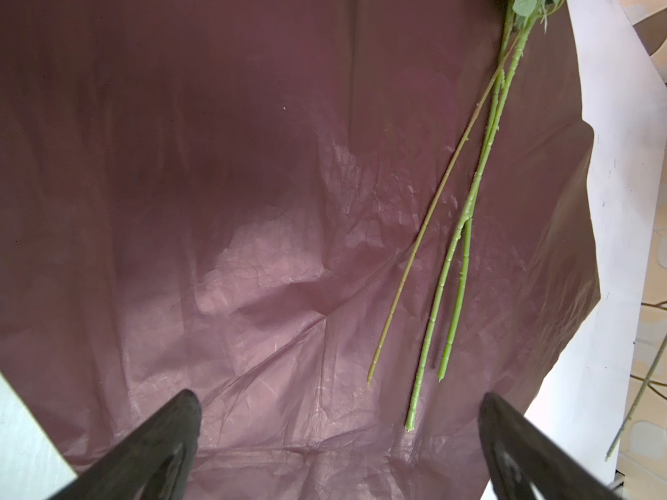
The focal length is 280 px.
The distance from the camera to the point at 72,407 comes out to 136 mm.
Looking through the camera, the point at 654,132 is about 496 mm away.
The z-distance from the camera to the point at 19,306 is 126 mm.
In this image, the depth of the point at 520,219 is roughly 305 mm.
